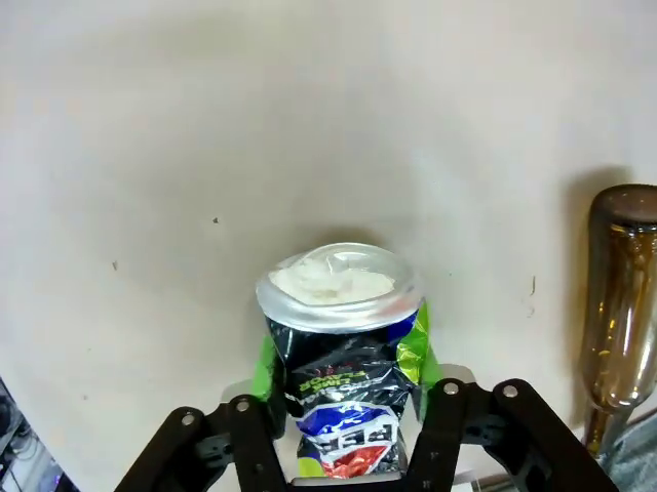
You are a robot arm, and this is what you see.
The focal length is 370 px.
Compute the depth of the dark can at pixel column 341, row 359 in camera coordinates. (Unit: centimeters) Approximately 12 cm.
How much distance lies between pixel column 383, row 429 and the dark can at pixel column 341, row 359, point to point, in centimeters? My estimate is 4 cm.
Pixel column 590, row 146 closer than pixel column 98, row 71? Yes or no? no
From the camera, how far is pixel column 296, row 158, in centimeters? 13 cm, roughly.
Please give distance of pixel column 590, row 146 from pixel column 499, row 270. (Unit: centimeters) Close to 7 cm.
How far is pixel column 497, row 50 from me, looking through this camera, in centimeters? Roughly 12 cm.
